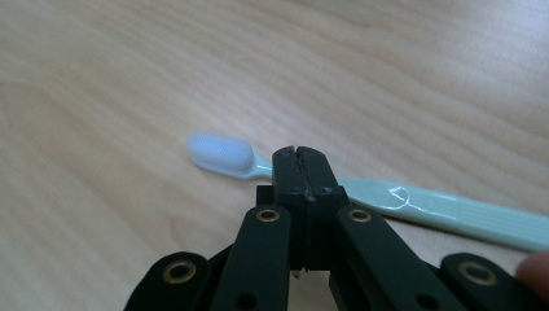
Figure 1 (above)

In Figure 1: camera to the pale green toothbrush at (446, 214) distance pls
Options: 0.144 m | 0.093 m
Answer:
0.093 m
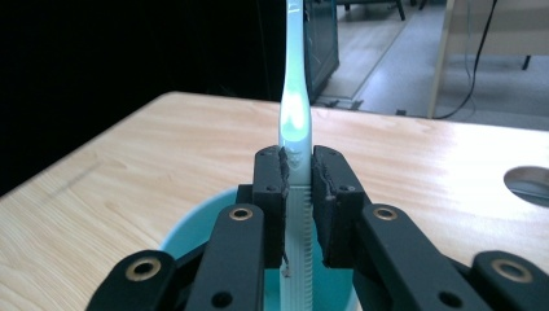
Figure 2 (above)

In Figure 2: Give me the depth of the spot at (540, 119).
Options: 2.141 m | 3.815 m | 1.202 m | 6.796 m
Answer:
1.202 m
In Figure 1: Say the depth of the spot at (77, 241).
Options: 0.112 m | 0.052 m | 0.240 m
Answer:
0.112 m
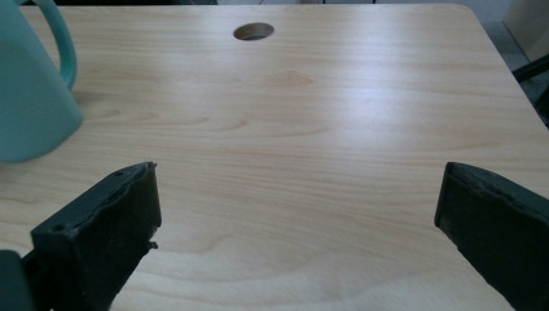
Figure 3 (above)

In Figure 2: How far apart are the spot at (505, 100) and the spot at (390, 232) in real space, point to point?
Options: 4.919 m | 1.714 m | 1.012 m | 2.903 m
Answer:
1.714 m
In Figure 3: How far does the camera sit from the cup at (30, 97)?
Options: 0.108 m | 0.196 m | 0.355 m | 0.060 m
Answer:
0.196 m
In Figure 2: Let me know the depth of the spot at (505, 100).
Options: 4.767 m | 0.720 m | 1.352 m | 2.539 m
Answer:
1.352 m
